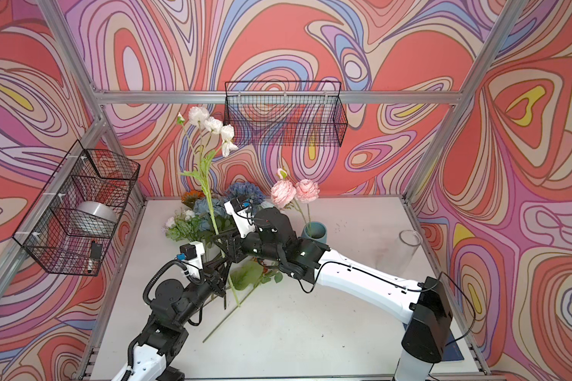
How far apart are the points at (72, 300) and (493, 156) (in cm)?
130.6
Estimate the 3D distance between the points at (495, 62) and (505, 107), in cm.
16.2
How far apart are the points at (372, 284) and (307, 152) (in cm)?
75.5
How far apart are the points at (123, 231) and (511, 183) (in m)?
1.299
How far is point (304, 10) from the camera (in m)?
0.783
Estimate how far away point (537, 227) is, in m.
0.684
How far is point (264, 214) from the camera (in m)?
0.575
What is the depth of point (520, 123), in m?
0.733
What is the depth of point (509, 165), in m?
0.767
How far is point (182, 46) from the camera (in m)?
0.839
